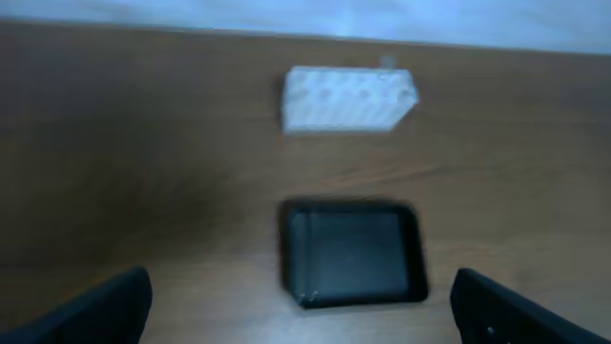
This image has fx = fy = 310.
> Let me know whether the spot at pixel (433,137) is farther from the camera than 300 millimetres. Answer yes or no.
yes
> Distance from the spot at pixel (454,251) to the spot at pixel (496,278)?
roughly 73 millimetres
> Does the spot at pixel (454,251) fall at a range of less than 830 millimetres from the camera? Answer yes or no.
yes
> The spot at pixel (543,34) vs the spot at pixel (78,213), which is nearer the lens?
the spot at pixel (78,213)
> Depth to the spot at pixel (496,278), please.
roughly 459 millimetres
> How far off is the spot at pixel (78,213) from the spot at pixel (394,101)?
roughly 451 millimetres
